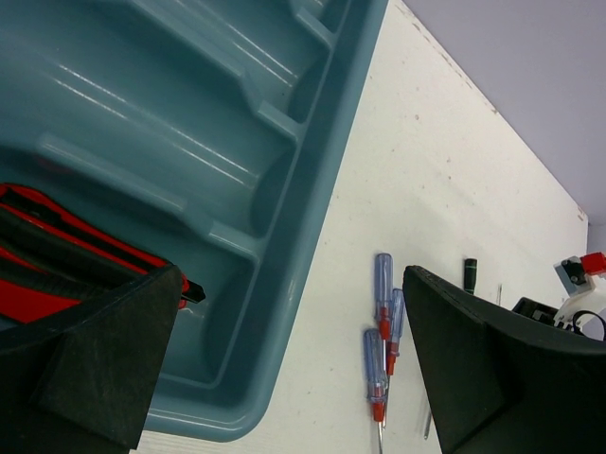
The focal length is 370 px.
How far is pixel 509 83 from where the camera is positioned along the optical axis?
0.626 m

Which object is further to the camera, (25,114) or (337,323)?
(337,323)

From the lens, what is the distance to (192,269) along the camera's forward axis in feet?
1.023

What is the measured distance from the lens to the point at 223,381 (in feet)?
0.884

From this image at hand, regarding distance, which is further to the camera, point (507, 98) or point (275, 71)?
point (507, 98)

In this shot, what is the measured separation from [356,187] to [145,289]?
0.360 meters

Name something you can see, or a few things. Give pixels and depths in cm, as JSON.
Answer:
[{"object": "blue screwdrivers", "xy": [383, 322], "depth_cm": 43.6}, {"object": "teal tray", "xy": [189, 142], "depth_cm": 32.5}]

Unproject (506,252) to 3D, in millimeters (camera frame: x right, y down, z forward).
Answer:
(350, 35, 640)

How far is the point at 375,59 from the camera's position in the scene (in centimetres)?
49.8

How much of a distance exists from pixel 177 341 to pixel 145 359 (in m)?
0.200

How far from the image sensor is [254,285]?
297 mm

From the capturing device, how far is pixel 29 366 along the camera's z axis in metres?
0.069

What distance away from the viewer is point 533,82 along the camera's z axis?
2.001 ft

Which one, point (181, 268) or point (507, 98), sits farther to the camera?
point (507, 98)

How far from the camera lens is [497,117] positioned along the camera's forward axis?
67.6 centimetres

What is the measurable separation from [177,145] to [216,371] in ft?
0.625

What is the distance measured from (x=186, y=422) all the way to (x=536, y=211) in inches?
29.42

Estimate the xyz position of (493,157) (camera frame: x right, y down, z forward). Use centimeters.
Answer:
(33.4, -13.2, 65.1)
